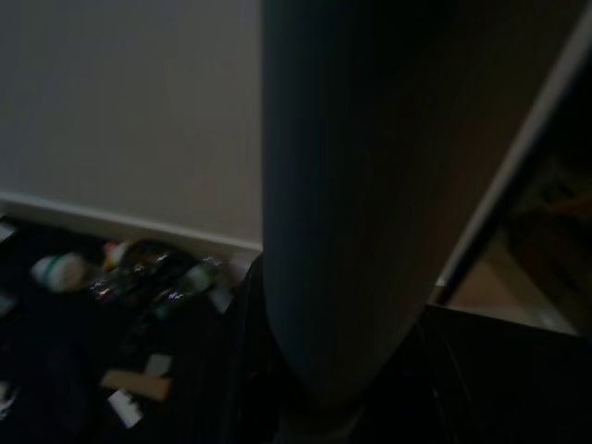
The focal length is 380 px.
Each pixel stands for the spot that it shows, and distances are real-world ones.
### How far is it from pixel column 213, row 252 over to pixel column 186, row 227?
7.4 centimetres.

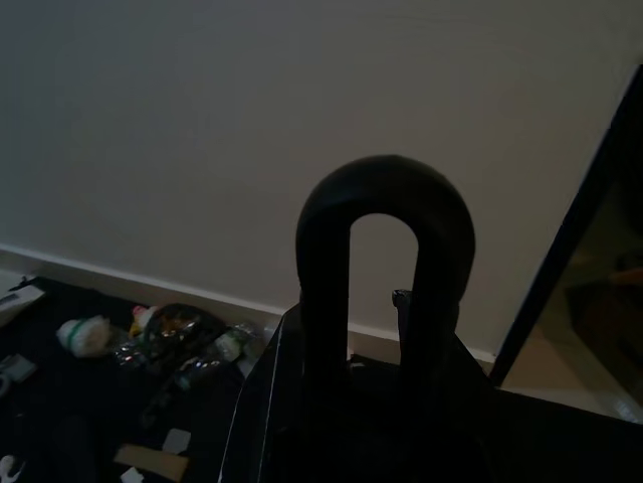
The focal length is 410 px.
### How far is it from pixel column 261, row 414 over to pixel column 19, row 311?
100.7 centimetres.

